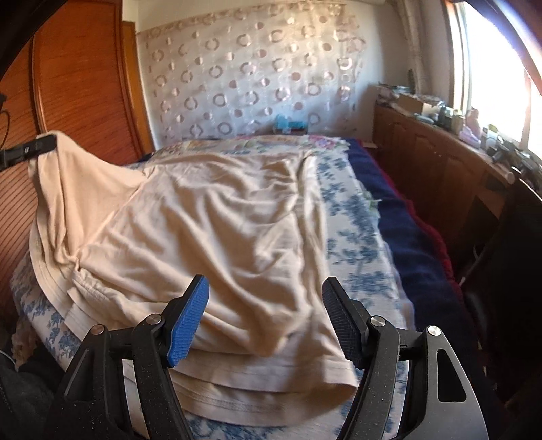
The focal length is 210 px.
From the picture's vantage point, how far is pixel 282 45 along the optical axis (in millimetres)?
1427

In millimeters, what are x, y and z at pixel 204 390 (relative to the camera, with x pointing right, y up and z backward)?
(-42, -116, -106)

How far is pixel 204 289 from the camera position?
10.1 centimetres

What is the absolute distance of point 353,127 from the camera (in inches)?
73.34

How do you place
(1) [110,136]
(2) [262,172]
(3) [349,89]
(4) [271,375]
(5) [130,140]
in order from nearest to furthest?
1. (4) [271,375]
2. (2) [262,172]
3. (1) [110,136]
4. (5) [130,140]
5. (3) [349,89]

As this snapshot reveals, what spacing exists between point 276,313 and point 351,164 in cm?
103.2

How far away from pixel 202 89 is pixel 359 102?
1597 millimetres

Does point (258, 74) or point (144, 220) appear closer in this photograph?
point (144, 220)

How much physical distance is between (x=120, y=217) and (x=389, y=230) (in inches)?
27.91

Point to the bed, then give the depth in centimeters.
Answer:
(352, 210), 25.1 centimeters

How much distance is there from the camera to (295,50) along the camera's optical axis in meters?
1.450

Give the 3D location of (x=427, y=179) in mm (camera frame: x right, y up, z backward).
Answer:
(1086, 299, -1065)

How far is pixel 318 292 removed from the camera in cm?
15.6

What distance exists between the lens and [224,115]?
6.306ft

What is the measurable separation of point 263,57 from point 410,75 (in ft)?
4.977

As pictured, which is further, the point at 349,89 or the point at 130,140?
the point at 349,89

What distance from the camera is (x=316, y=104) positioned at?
5.813ft

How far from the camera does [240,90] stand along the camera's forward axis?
5.749ft
